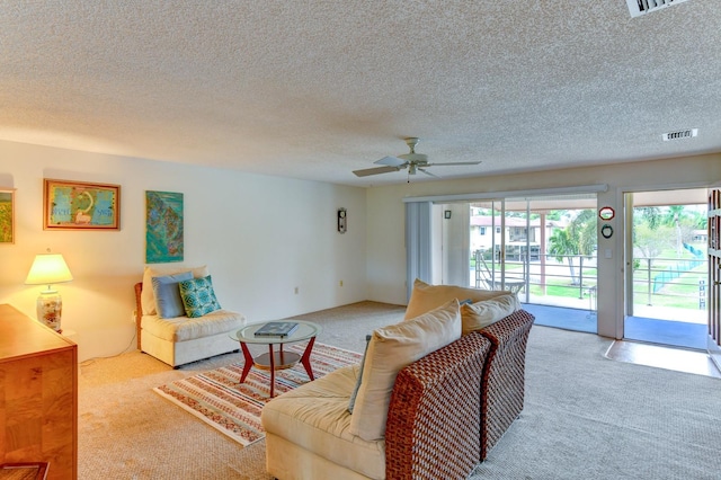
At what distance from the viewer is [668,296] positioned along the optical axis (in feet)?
22.5

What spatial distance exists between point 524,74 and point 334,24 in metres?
1.21

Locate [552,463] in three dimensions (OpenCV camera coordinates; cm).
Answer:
(117, 136, 229)

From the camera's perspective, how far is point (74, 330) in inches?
156

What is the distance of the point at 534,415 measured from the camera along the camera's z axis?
9.43 ft

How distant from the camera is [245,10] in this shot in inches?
60.9

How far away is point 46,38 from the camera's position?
1.75 m

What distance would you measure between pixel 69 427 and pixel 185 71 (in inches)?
73.1

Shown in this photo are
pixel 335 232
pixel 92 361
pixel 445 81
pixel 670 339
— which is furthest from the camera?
pixel 335 232

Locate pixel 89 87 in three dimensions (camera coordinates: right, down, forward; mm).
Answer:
(-1678, -945, 2330)

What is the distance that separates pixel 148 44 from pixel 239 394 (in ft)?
8.83

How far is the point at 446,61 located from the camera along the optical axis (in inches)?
79.4

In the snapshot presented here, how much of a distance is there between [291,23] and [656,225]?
785 centimetres

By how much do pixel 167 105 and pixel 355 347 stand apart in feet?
10.6

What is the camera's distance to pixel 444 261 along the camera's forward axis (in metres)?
6.92

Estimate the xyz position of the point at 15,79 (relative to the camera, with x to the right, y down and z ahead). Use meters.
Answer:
(-2.02, -0.94, 2.20)

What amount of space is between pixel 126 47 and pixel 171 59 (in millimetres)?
200

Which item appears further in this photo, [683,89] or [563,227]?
[563,227]

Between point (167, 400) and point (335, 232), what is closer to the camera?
point (167, 400)

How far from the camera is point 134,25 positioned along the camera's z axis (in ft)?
5.38

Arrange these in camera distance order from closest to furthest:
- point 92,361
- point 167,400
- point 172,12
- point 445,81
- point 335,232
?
1. point 172,12
2. point 445,81
3. point 167,400
4. point 92,361
5. point 335,232

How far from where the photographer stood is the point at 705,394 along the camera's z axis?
3.22m

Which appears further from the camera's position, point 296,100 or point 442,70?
point 296,100
